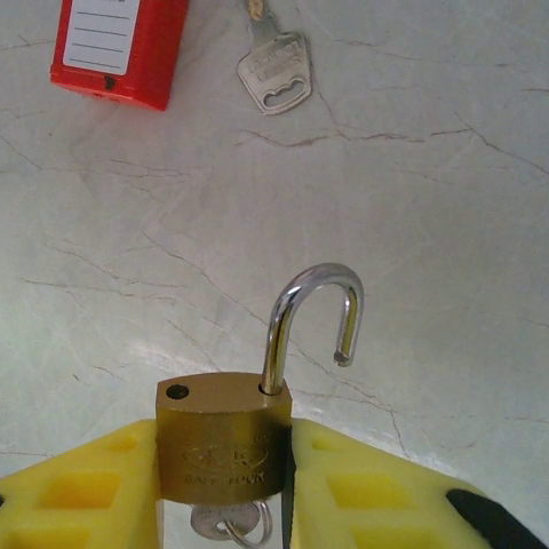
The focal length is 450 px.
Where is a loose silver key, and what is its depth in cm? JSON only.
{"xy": [273, 71], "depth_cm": 14.4}
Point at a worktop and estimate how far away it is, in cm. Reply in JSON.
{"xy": [450, 228], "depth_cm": 12.9}
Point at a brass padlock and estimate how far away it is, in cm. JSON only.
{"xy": [223, 424], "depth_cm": 7.7}
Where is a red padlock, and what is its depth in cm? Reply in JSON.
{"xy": [120, 46], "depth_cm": 14.4}
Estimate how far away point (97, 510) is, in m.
0.06
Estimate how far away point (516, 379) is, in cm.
12.6
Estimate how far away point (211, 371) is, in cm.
16.6
